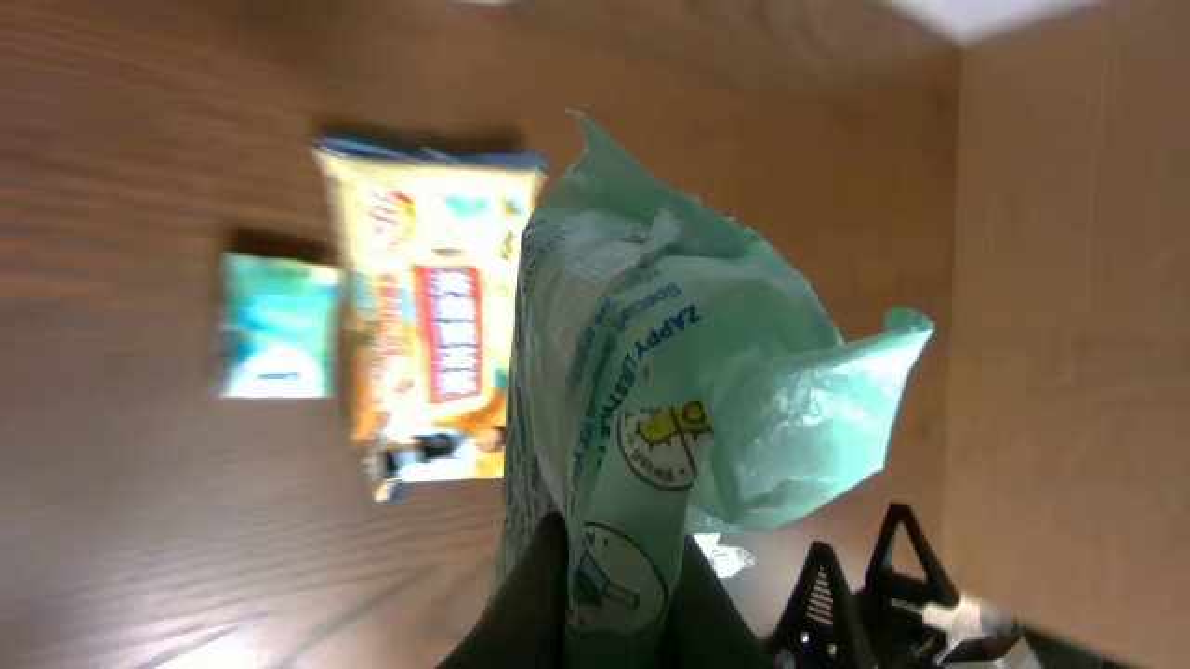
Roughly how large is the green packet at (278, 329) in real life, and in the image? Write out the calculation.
Actual span ≈ 7.4 cm
Edge pixels: (277, 396), (281, 258)
Span in pixels = √((281 − 277)² + (396 − 258)²) = 138 px
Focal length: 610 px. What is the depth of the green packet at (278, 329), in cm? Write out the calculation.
Depth = focal length × actual span / span in pixels = 610 × 7.4 / 138 = 32.7 cm
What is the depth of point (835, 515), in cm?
73.4
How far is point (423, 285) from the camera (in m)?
0.359
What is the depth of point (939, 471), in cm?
91.3
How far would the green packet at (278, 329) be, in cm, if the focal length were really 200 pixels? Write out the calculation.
Depth = focal length × actual span / span in pixels = 200 × 7.4 / 138 = 10.7 cm
